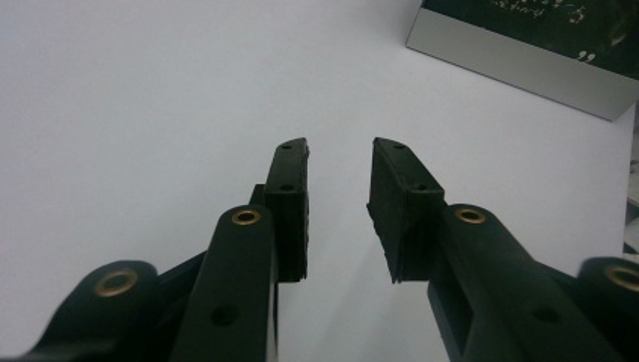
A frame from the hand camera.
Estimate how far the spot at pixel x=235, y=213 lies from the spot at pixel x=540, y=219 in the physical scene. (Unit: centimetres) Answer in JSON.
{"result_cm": 18.3}

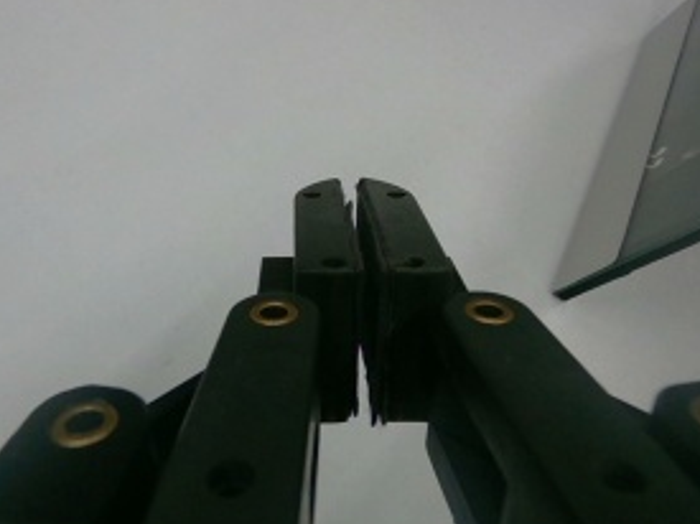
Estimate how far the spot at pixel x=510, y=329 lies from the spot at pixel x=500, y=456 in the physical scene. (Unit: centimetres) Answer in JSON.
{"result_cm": 1.9}

